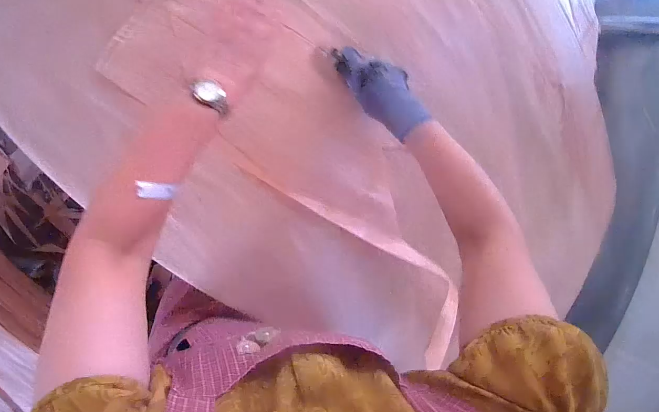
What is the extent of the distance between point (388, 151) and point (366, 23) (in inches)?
9.02

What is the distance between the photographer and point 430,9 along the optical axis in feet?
1.750

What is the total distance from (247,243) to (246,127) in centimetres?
18.7

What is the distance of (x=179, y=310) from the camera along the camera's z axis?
58.2cm

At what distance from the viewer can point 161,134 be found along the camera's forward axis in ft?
1.307

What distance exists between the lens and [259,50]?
16.64 inches

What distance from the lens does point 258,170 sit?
1.547 ft

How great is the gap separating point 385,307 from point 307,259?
215mm

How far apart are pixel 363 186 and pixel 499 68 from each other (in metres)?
0.448

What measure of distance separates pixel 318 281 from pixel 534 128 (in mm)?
658

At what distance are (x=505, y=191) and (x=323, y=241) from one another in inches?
18.41

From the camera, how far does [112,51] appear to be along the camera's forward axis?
13.33 inches

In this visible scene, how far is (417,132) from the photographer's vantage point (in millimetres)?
398

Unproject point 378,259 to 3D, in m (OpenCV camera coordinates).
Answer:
(0.092, 0.102, 0.597)

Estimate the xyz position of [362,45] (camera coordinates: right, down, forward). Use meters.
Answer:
(0.060, -0.266, 0.493)

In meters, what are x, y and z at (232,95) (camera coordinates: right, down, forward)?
(-0.138, -0.156, 0.426)

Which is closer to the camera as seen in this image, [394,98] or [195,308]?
[394,98]

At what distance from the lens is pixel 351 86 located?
0.468m

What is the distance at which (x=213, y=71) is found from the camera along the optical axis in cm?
40.2
